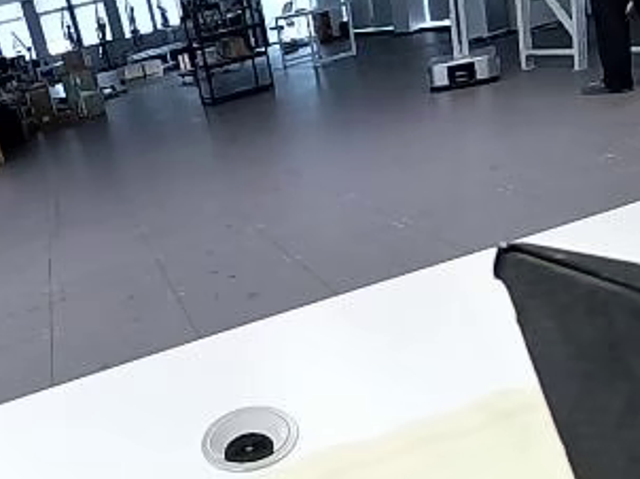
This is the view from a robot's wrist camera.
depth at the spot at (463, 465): 363 millimetres
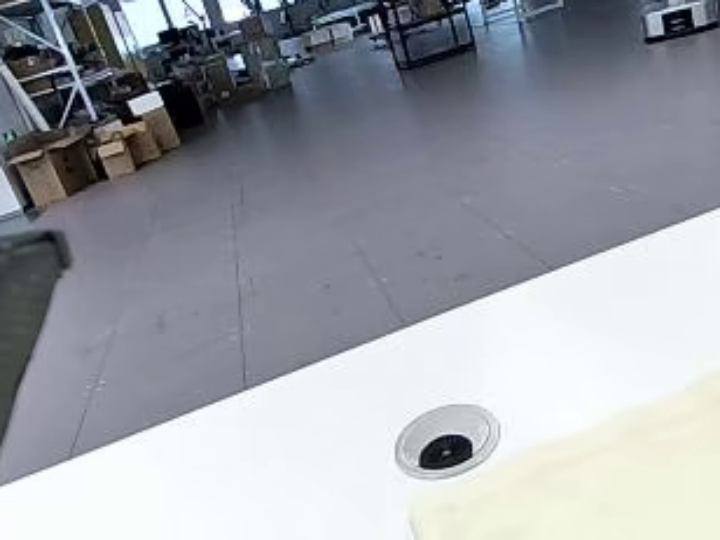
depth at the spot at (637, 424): 366 millimetres
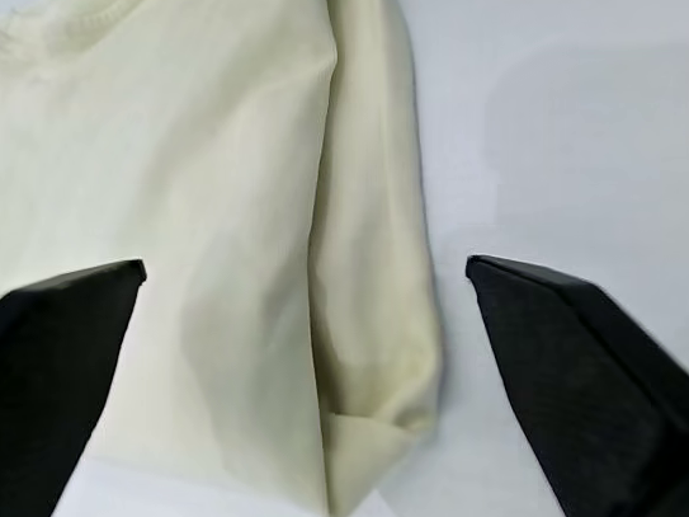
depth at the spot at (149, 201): 164 millimetres
